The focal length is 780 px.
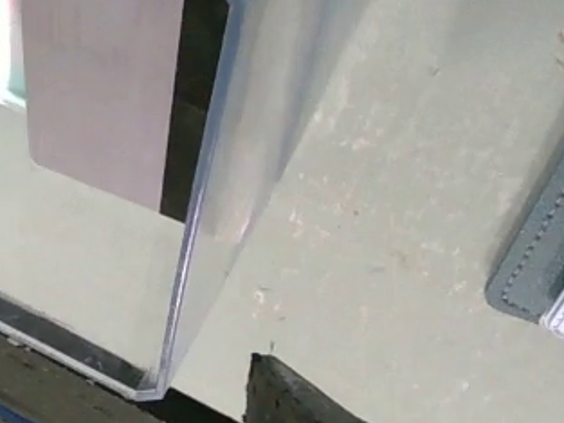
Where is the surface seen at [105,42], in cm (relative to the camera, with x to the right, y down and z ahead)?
(-3.6, -3.4, 15.6)

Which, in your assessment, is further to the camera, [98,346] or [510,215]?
[98,346]

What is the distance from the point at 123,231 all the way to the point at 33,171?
3.1 centimetres

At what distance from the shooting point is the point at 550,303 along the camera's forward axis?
0.18 m

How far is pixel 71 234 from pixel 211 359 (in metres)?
0.06

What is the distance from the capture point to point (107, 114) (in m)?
0.17

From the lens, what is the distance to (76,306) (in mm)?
251

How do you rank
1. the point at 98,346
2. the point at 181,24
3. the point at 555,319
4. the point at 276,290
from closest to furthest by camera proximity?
the point at 181,24 → the point at 555,319 → the point at 276,290 → the point at 98,346

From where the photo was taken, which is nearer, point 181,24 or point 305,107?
point 181,24

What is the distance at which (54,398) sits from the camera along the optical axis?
293mm

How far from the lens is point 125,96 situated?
0.16 m

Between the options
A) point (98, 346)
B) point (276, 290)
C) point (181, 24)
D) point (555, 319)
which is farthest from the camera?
point (98, 346)

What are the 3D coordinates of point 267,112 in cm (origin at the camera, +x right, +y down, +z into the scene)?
(-0.4, -2.0, 16.3)

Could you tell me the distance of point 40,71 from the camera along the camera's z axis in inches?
6.70

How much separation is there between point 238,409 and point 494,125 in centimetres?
13.6

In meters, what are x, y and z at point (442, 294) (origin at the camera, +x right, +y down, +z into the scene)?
(0.036, 0.020, 0.192)

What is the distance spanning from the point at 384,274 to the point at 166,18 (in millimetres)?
84

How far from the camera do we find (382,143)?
0.17 meters

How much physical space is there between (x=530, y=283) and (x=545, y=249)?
0.01 metres

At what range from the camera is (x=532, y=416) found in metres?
0.21

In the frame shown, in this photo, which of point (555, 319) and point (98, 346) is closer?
point (555, 319)

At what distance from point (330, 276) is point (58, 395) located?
144 mm

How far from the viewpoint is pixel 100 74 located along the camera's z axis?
0.16 m
